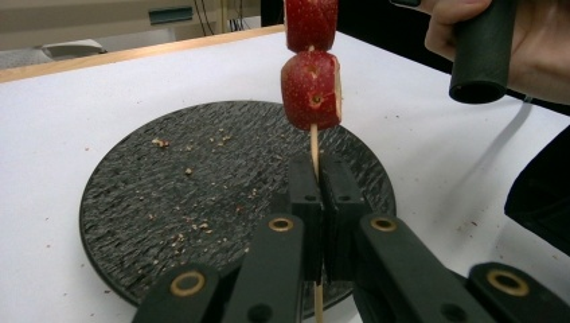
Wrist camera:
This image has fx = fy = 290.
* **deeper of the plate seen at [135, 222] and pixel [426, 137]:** pixel [426, 137]
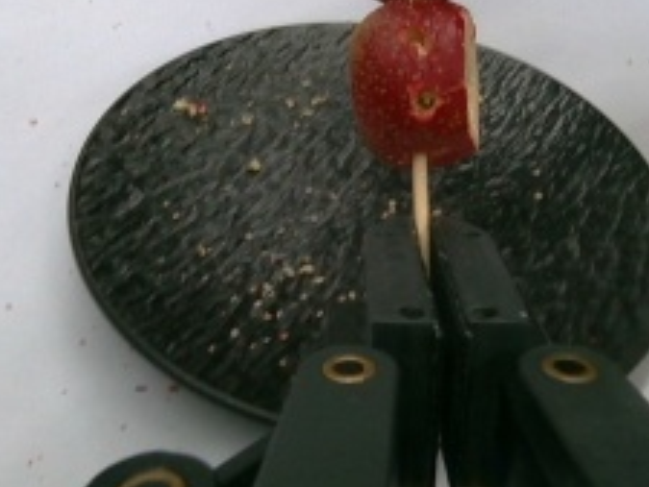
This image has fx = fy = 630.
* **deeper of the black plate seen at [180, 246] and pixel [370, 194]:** pixel [370, 194]
